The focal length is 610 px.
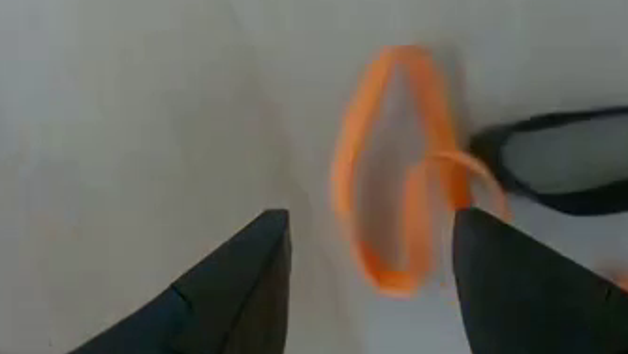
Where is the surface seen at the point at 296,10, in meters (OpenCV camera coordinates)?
(-0.004, -0.037, 0.133)

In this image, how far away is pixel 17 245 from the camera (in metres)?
0.134

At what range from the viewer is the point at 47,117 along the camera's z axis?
13.2 cm

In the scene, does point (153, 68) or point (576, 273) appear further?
point (153, 68)

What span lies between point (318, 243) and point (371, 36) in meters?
0.048

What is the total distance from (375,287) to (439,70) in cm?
5.1

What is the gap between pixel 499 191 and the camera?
0.136 meters

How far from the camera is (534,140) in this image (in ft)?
0.455

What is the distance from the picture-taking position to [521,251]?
0.086m

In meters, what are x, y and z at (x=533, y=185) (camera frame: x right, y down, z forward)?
(0.050, 0.002, 0.140)

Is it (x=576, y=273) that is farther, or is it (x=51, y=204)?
(x=51, y=204)

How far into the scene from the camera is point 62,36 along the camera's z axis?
0.130 metres

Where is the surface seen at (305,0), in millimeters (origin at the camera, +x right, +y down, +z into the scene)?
(-2, -39, 133)

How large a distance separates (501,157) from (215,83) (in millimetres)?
66

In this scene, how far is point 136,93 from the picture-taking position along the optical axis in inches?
5.22

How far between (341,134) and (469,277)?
50 mm

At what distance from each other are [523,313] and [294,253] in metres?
0.068

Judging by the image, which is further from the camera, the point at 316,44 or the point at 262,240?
the point at 316,44

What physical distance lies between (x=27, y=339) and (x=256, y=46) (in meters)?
0.082

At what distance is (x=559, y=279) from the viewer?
3.02 inches

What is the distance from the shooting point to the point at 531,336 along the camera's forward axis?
77mm
